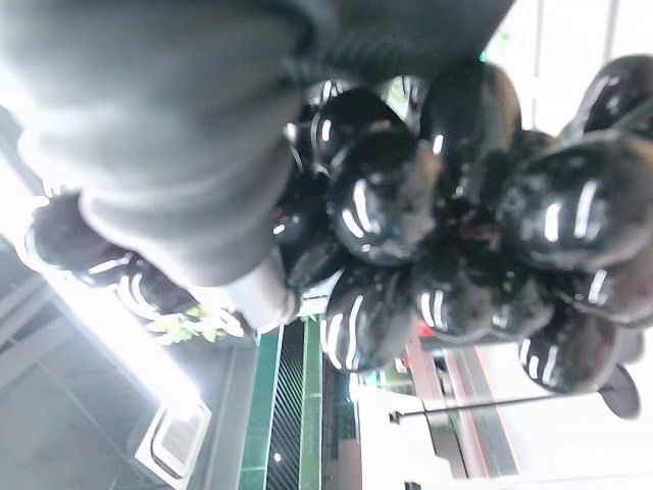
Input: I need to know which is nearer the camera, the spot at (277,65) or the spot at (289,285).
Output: The spot at (277,65)
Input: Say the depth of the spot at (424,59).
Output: 7.7 centimeters
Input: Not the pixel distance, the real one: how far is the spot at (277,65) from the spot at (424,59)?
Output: 3.9 centimeters
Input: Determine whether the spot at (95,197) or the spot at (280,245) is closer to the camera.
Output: The spot at (95,197)
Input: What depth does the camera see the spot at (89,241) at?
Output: 9.4 centimeters
